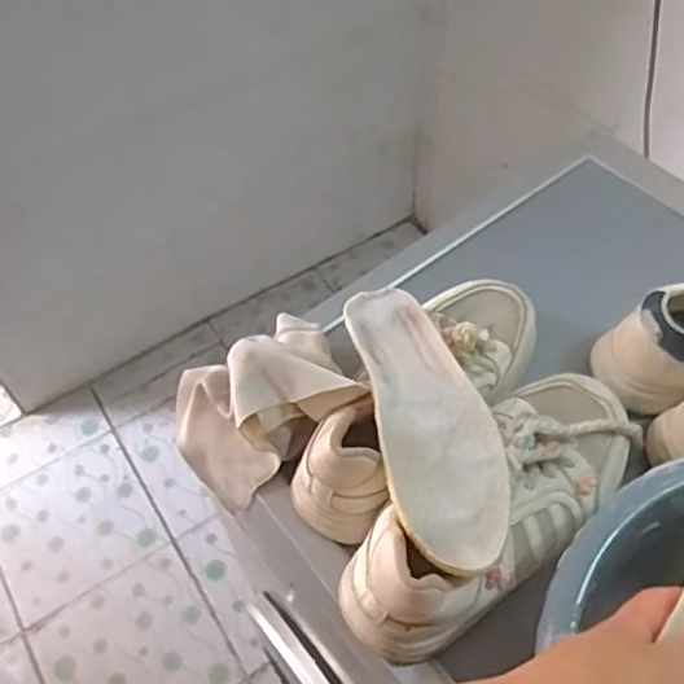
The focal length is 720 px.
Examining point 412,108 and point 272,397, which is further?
point 412,108

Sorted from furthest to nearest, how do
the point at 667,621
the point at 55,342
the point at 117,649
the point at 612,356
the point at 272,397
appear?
the point at 55,342
the point at 117,649
the point at 612,356
the point at 272,397
the point at 667,621

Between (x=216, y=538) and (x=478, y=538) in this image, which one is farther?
(x=216, y=538)

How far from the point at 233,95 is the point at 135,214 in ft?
1.084

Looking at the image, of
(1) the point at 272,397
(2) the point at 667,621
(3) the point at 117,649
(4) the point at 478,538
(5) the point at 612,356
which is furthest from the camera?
(3) the point at 117,649

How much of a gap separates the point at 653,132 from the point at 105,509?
1.201 meters

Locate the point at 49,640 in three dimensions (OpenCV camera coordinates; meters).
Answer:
(-0.522, 0.534, 1.285)

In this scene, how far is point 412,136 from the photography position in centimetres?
170.5

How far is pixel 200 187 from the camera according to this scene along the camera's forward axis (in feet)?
5.292

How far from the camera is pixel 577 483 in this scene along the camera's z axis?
0.500m

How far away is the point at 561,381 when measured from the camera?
0.553m

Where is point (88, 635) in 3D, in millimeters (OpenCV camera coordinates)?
(-454, 526, 1289)

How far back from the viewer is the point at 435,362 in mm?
530

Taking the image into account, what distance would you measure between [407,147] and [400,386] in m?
1.317

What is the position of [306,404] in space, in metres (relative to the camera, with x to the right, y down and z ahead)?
(-0.026, 0.046, 0.532)

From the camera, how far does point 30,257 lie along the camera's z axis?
141.2cm

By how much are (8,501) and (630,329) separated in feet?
4.222

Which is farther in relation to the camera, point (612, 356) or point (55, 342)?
point (55, 342)

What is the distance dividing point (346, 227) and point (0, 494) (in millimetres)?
977

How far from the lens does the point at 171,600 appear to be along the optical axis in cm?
131.3

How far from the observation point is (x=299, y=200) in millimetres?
1705

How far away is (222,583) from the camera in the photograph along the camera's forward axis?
1353mm

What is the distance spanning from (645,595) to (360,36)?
1349 mm
